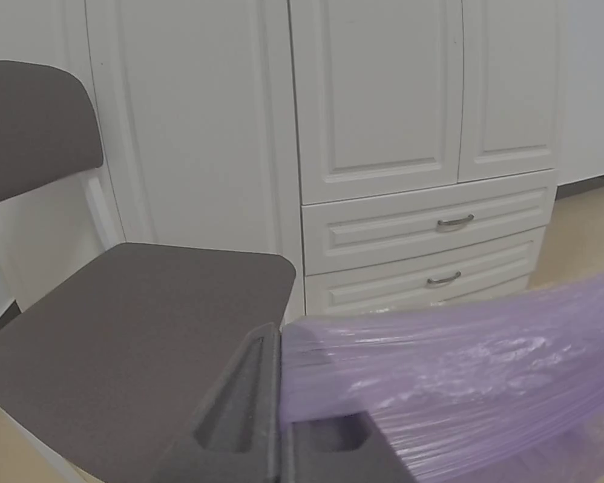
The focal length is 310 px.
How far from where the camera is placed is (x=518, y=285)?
3.219ft

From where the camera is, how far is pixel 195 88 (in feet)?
1.709

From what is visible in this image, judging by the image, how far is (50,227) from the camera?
1.955 feet

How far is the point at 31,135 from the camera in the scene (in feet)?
1.165

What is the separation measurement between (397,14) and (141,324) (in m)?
0.706

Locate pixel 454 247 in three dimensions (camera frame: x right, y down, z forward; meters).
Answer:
(0.412, 0.027, 0.821)

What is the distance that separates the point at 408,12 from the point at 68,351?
81.0 centimetres

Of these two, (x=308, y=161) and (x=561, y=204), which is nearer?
(x=308, y=161)

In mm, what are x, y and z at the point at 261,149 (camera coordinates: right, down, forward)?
(-81, -183, 604)

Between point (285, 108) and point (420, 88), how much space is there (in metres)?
0.303

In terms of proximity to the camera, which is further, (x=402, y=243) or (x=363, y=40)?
(x=402, y=243)

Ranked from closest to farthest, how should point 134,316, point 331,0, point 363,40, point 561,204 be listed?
point 134,316 < point 331,0 < point 363,40 < point 561,204

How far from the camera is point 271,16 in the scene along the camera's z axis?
0.480 metres

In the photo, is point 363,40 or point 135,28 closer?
point 135,28

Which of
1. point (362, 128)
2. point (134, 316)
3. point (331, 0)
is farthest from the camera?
point (362, 128)

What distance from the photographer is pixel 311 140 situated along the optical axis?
614 mm

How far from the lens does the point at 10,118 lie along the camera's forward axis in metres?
0.317

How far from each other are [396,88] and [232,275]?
493 mm

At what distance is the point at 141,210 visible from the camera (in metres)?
0.619

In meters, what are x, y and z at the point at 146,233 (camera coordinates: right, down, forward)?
(-0.340, -0.008, 0.645)

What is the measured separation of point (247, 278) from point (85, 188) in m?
0.365

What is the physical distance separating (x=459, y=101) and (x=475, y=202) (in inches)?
10.52

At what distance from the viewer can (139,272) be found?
48.1 centimetres
